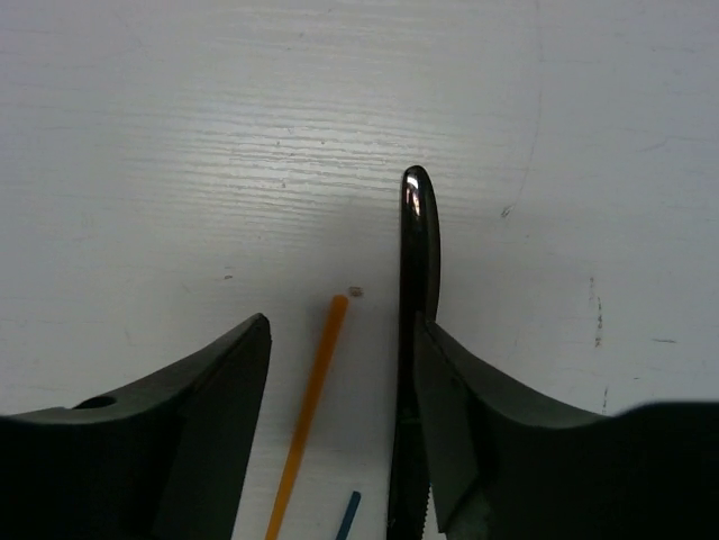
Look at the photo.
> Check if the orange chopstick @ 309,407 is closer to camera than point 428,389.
No
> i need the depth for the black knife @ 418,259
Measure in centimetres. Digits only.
18.7
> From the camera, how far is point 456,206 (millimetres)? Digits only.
189
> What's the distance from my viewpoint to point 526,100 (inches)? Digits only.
7.2
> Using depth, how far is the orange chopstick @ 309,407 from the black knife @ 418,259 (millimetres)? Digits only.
84
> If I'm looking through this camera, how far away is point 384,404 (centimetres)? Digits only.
20.2
